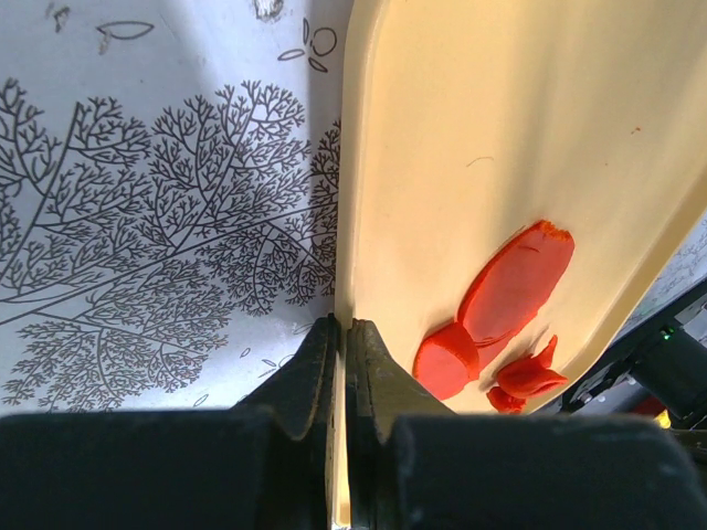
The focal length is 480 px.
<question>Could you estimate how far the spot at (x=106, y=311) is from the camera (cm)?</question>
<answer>10.5 centimeters</answer>
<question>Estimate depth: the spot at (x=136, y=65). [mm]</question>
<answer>77 millimeters</answer>
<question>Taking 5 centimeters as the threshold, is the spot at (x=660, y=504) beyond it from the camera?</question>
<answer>no</answer>
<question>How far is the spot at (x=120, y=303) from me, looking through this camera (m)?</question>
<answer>0.106 meters</answer>
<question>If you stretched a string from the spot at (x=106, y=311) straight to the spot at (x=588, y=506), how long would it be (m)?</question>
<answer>0.103 meters</answer>
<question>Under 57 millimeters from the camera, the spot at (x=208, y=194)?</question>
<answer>no</answer>
